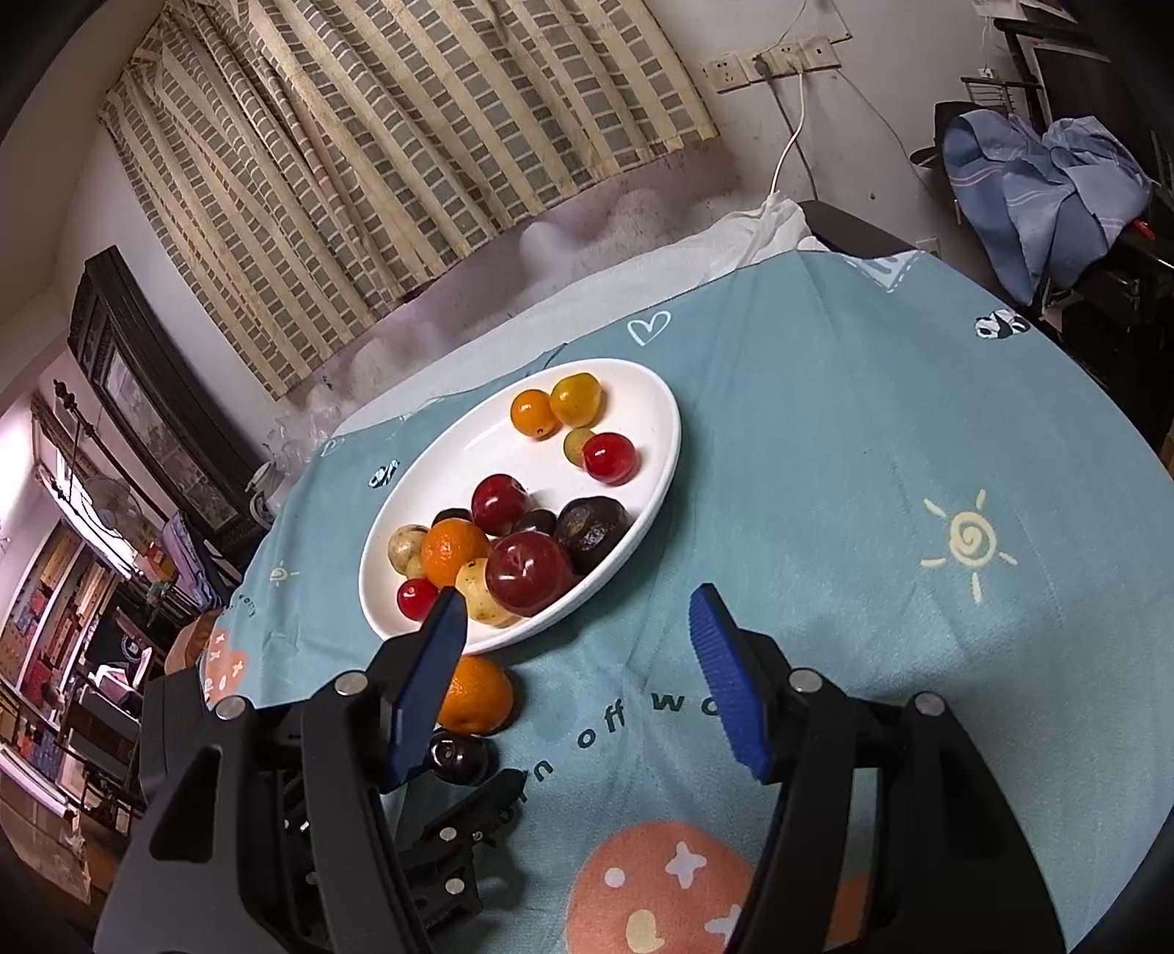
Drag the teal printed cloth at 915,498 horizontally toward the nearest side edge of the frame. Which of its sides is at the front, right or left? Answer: right
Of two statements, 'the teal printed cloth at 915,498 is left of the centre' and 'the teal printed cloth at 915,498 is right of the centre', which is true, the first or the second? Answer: the second
